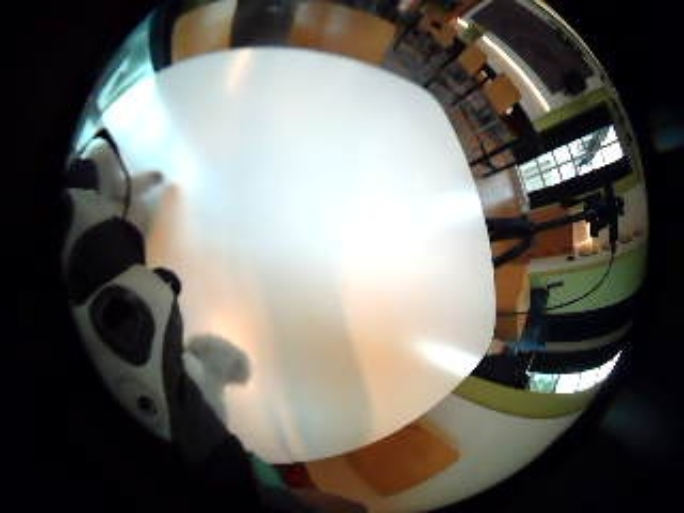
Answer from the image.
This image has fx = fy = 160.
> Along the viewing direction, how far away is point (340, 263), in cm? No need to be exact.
I'd estimate 15 cm.
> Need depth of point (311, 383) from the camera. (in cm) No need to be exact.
I'd say 13 cm.
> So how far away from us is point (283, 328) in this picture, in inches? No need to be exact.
It's about 5 in away.
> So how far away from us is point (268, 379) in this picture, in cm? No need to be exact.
12 cm.
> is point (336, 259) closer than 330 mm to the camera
Yes
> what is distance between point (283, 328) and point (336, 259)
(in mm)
The distance is about 80 mm.
